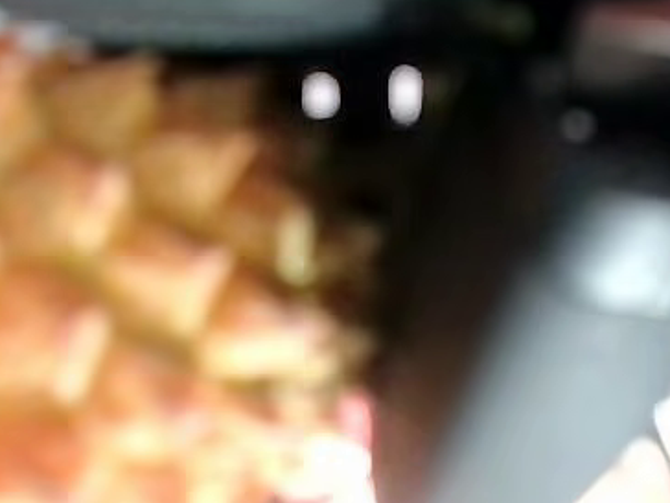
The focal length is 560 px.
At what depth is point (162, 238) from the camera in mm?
72

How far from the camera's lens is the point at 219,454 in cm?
8.3

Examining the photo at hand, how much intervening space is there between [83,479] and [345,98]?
0.065m

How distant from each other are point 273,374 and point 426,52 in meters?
0.050

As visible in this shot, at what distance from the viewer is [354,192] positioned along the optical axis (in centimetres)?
7.9

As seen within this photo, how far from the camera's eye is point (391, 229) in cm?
7.6

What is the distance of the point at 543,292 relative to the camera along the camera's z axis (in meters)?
0.054

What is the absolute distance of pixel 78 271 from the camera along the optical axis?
0.068 meters

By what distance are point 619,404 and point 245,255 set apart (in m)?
0.050

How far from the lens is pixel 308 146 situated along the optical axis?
0.083 metres

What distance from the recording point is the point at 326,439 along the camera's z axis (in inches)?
3.55

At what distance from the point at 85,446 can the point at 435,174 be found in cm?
5.9

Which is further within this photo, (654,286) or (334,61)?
(334,61)

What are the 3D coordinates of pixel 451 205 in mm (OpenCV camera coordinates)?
(14, -5, 64)

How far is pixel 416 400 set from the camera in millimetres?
80

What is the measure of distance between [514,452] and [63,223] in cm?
6.7

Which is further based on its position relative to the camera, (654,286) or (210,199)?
(210,199)

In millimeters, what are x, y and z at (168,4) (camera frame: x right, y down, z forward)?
(-27, -40, 90)

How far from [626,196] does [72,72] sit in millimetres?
67

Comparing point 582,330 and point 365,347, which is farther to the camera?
point 365,347

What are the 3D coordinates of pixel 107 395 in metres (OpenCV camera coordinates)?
(-0.031, 0.020, 0.077)
